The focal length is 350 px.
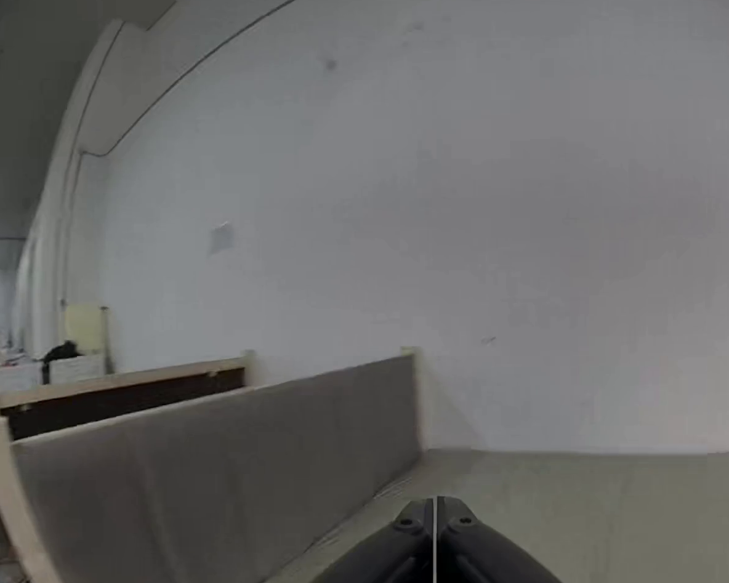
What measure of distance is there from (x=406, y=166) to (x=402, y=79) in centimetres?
45.7

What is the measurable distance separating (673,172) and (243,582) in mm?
1573

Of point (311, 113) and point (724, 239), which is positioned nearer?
point (724, 239)

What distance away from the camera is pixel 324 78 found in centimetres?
166.9

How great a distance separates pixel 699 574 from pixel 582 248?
3.172ft

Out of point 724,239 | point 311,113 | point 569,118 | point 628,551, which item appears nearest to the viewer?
point 628,551

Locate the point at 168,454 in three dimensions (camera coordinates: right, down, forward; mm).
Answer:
(-304, 222, 437)

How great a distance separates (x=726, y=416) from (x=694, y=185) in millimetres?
783

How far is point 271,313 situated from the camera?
67.30 inches

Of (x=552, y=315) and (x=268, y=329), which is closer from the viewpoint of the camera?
(x=552, y=315)

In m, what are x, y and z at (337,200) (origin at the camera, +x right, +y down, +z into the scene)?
(-0.125, -0.401, 1.526)

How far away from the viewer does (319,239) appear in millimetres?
1563

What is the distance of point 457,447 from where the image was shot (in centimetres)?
115.1

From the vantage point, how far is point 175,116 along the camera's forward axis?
2646 millimetres

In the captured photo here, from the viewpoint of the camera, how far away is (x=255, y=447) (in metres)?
0.565

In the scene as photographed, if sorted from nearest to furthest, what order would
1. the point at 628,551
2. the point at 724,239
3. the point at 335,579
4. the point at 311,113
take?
the point at 335,579 → the point at 628,551 → the point at 724,239 → the point at 311,113

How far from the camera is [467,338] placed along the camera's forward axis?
1169mm

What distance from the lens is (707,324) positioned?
72.2cm

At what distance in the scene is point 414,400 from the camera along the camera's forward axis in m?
1.106

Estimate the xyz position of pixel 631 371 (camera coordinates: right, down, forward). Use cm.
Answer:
(83.1, 22.3, 85.5)

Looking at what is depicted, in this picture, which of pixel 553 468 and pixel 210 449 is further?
pixel 553 468

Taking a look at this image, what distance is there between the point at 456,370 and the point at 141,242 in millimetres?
2865

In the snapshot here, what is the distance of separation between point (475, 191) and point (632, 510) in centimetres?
110.6
